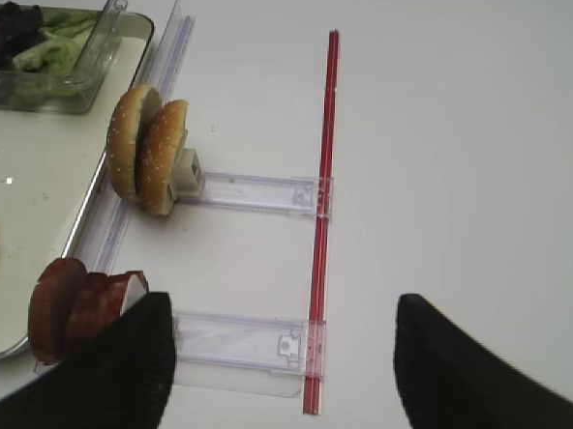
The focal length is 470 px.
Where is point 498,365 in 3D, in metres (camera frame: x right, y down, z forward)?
(0.037, 0.026, 0.084)

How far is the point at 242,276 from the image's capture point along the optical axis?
0.358m

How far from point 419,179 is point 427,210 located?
3.2 centimetres

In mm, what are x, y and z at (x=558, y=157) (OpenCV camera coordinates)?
(244, -52, 426)

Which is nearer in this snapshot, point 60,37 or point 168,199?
point 168,199

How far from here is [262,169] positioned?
0.412 metres

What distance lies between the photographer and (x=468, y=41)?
20.19 inches

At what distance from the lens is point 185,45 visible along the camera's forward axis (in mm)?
500

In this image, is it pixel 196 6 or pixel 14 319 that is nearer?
pixel 14 319

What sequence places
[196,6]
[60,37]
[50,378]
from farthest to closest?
1. [196,6]
2. [60,37]
3. [50,378]

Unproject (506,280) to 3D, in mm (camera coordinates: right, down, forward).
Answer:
(166, 50, 361)

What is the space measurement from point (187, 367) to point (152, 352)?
235 mm

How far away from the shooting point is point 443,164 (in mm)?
419

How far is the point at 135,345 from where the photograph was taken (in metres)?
0.093

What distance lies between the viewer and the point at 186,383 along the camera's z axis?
1.042 feet

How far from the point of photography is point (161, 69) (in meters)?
0.478

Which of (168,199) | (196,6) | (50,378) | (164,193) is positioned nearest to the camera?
(50,378)

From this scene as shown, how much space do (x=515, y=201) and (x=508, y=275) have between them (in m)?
0.072

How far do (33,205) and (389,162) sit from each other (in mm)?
302

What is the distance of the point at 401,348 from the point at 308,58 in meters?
0.428

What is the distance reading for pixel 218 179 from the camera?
40.6 centimetres

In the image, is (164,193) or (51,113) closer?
(164,193)
